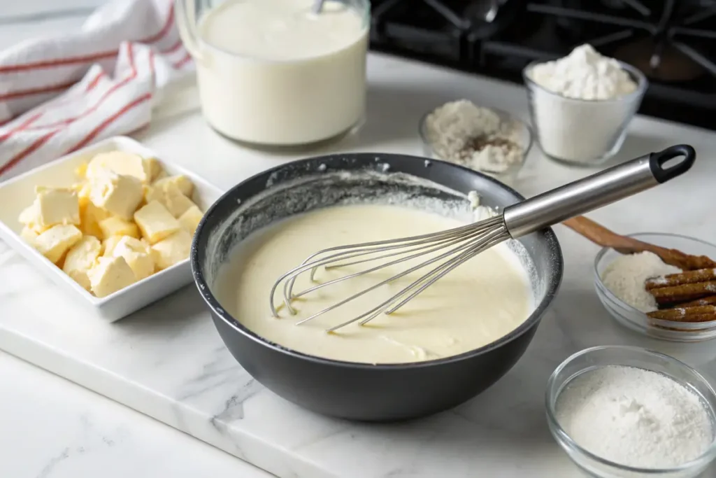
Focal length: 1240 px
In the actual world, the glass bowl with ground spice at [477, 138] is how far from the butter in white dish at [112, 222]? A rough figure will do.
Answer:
distance from the glass bowl with ground spice at [477, 138] to the butter in white dish at [112, 222] is roughly 28 cm
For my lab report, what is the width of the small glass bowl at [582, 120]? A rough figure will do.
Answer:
The small glass bowl at [582, 120] is approximately 8 cm in width.
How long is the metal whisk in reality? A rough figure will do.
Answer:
The longest measurement of the metal whisk is around 26 cm.
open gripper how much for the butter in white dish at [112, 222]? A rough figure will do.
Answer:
The real width of the butter in white dish at [112, 222] is roughly 11 cm.
